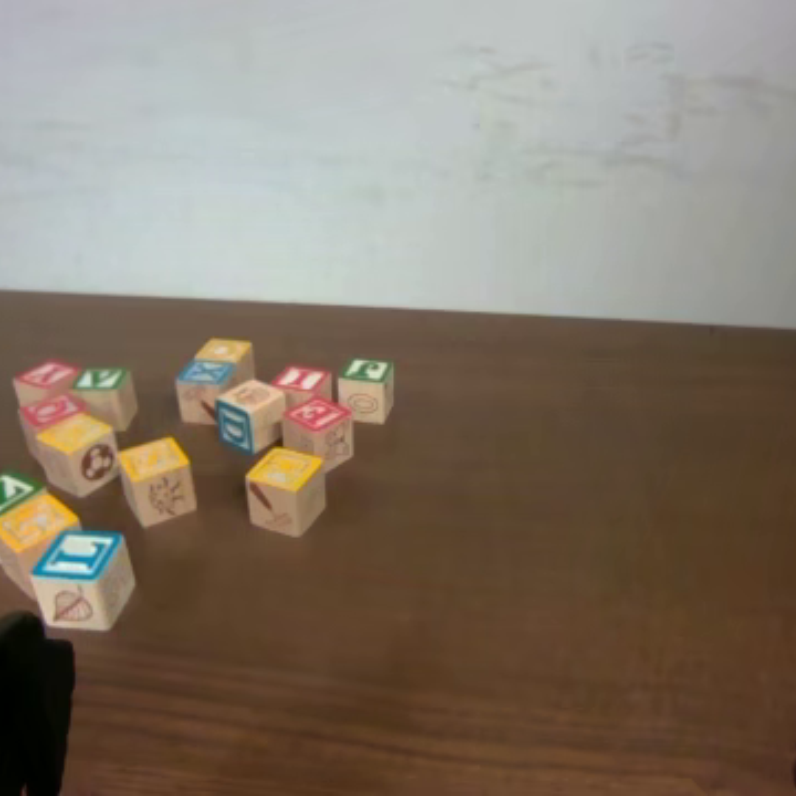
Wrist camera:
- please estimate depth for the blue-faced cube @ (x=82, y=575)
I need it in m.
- about 0.300 meters
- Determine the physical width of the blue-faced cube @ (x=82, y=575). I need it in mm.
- about 43 millimeters
